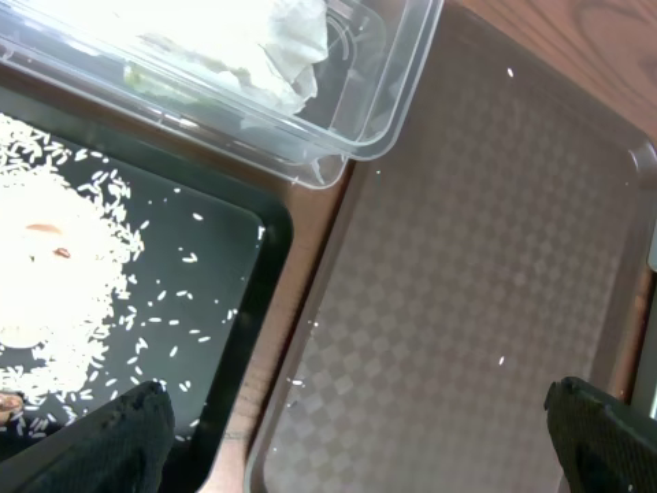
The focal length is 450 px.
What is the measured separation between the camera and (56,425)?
262 mm

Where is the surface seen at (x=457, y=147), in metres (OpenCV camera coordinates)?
(0.104, -0.080, 0.352)

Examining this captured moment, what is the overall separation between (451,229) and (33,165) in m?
0.28

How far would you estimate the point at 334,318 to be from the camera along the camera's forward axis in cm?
31.7

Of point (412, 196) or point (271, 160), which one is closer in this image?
point (271, 160)

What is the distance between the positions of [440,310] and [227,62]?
23.0 centimetres

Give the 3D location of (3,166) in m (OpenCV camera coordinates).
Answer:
(-0.178, -0.044, 0.254)

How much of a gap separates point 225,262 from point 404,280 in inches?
5.21

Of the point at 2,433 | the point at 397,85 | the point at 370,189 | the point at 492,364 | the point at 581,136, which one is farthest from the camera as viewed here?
the point at 581,136

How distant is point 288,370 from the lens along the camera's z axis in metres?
0.31

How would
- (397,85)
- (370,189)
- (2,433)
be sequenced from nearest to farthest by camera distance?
(397,85)
(2,433)
(370,189)

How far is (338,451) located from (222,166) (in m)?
0.21

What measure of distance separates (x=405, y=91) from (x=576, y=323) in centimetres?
29.6

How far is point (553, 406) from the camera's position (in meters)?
0.09

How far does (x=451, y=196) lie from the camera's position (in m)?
0.35

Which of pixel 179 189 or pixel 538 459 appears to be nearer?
pixel 179 189

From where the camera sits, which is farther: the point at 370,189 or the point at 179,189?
the point at 370,189

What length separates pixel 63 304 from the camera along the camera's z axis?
0.26 m

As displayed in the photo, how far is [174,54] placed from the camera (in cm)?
24.5

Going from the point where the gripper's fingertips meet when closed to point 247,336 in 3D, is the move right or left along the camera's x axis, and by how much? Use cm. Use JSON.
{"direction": "left", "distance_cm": 5.7}

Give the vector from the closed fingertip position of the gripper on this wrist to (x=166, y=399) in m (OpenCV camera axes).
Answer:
(-0.040, -0.002, 0.001)

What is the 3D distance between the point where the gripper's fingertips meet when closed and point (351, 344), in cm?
22.9

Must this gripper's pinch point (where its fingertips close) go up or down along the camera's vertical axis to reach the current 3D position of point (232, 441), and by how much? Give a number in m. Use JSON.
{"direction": "down", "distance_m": 0.094}

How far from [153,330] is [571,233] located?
353mm

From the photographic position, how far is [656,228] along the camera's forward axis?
424mm

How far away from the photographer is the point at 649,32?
1.410 feet

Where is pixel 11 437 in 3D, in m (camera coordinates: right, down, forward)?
(-0.175, 0.106, 0.255)
